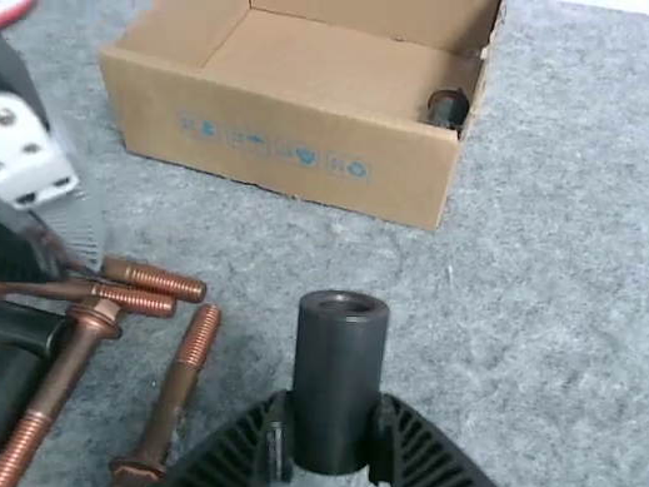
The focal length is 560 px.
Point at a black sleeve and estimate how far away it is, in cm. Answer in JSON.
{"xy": [342, 363], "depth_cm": 10.5}
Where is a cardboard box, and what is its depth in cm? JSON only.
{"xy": [284, 138], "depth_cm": 22.8}
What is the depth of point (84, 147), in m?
0.269
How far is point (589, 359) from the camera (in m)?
0.214
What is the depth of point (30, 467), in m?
0.180
